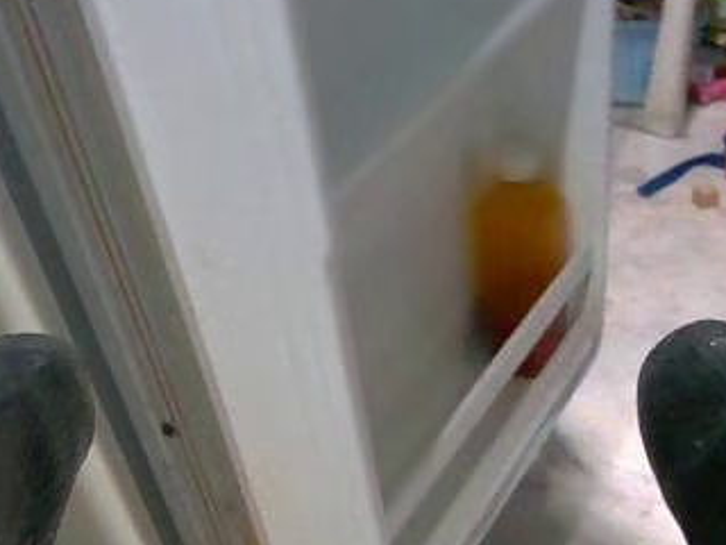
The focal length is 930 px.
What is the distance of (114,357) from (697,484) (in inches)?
15.55

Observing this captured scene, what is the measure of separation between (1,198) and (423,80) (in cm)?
22.3

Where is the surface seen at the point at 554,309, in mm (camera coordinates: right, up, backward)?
(138, -28, -672)

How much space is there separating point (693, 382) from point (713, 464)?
1.0 cm

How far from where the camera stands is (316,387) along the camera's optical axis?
0.461 metres

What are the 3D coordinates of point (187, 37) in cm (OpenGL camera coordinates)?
(-6.9, 9.1, -36.0)

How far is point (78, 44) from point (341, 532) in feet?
1.011

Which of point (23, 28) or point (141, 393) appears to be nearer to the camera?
point (23, 28)

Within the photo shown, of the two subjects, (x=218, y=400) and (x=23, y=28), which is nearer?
(x=23, y=28)

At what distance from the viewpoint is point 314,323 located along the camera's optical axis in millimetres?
434

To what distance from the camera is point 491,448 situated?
2.053 ft

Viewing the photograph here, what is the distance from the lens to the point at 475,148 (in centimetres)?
63.5

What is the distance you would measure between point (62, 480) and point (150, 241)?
34.2 centimetres

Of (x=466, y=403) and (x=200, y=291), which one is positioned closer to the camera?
(x=200, y=291)

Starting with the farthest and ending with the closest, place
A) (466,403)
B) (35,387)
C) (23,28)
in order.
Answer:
(466,403), (23,28), (35,387)

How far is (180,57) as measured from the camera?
1.204 feet

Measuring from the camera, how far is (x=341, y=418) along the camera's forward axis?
1.539 ft

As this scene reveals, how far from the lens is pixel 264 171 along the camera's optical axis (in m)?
0.389

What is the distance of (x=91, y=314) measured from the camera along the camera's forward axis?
437 mm

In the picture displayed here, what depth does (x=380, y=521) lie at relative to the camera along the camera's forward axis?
0.516 metres

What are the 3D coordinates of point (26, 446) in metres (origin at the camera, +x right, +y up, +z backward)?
(-0.030, -0.016, -0.081)

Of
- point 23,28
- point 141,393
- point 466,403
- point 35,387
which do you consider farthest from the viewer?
point 466,403

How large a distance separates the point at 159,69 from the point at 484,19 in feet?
0.789
